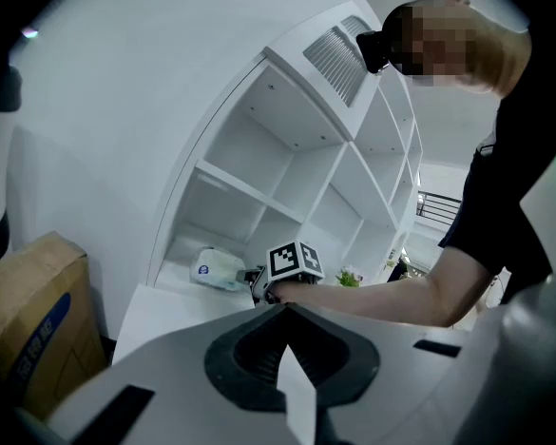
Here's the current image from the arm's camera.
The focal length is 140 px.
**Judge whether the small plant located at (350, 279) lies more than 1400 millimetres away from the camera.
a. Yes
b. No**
b.

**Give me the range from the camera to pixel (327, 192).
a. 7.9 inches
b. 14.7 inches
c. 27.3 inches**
c.

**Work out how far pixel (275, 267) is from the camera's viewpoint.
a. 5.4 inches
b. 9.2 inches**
b.

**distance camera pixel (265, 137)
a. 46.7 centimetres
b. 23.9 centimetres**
a.

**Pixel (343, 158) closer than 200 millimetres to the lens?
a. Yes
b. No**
b.

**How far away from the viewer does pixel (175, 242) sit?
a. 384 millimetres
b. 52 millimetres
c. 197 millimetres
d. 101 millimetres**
a.

